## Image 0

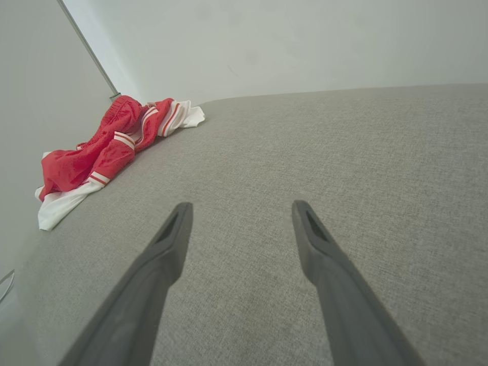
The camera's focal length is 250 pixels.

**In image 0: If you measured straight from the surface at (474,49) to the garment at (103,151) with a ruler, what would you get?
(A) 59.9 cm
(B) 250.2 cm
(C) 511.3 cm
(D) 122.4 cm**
A

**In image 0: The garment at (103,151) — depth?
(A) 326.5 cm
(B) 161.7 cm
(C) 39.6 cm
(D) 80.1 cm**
C

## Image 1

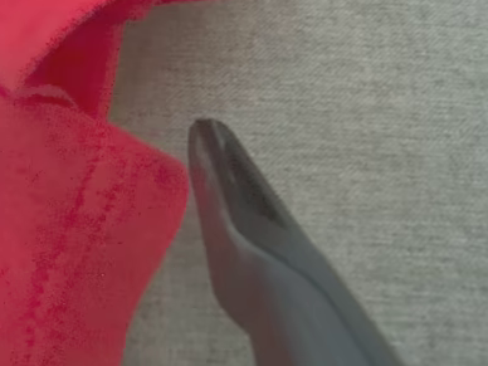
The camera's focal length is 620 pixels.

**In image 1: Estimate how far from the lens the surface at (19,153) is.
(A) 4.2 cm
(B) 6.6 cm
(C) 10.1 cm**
C

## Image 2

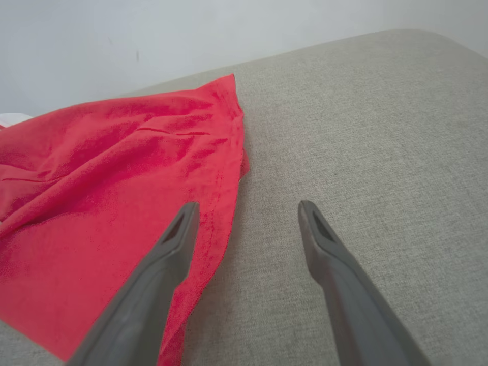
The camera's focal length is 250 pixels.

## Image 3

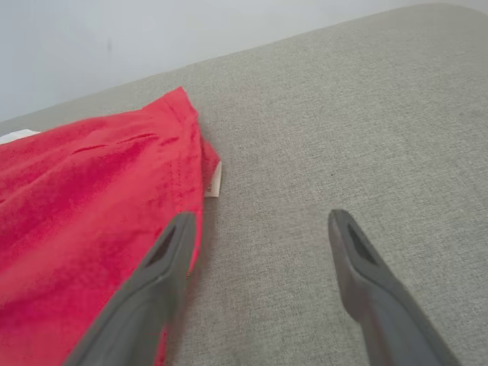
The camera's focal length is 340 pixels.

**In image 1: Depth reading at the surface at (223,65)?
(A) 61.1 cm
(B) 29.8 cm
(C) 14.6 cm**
C

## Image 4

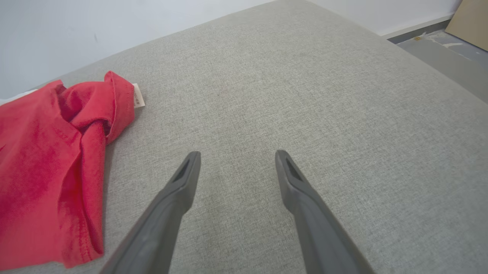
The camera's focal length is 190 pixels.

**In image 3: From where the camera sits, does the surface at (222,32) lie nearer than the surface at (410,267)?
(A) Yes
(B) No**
B

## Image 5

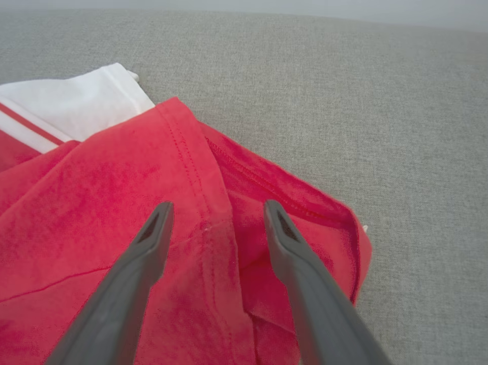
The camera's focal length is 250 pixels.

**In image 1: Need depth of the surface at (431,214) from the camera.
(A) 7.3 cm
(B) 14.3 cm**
B

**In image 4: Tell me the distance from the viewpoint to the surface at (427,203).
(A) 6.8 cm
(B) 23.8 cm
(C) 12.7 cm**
C

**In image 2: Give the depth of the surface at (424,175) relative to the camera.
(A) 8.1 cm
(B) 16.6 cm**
B

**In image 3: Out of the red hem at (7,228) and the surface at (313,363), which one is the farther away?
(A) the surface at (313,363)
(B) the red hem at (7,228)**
B

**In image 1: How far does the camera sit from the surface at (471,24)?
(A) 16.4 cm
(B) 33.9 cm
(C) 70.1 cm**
A

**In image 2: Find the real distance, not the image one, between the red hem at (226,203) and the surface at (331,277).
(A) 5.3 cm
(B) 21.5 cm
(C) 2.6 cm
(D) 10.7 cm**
D

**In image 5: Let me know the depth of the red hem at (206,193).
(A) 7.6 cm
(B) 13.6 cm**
B

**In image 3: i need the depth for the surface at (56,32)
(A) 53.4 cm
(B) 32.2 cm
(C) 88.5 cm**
A

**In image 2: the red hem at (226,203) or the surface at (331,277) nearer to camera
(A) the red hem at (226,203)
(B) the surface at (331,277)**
B

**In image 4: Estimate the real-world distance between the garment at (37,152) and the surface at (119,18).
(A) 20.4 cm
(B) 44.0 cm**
B

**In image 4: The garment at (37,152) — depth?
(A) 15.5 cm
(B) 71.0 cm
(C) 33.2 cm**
A

